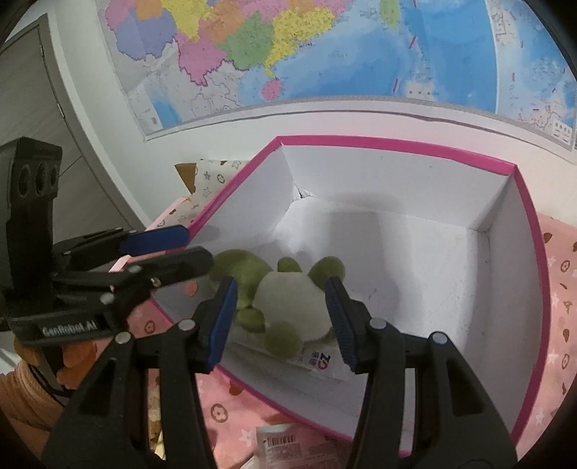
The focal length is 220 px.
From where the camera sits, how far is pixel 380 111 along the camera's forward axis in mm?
206

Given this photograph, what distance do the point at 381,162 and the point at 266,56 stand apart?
0.634 feet

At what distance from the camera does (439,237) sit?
0.702 ft

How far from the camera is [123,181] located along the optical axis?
1.086m

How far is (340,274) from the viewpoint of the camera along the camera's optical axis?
0.572ft

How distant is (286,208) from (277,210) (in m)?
0.021

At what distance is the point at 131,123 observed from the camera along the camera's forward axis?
54.2 centimetres

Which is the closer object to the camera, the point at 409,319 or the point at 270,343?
the point at 270,343

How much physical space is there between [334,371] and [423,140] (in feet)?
0.832

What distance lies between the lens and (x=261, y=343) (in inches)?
7.44

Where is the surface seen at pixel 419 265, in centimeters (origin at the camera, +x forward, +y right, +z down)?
(20.4, 15.1, 4.2)

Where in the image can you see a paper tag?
(281, 442)

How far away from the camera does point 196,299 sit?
0.693 ft

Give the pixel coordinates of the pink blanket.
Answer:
(558, 288)

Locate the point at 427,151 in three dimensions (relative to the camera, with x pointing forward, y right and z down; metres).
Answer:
(0.177, 0.147, -0.075)

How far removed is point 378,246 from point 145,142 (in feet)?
2.278

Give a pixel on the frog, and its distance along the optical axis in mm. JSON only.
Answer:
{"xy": [288, 299], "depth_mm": 160}

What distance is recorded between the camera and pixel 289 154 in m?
0.283

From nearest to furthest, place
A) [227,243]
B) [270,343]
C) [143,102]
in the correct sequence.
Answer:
[270,343]
[227,243]
[143,102]

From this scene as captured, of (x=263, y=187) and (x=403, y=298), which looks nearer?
(x=403, y=298)
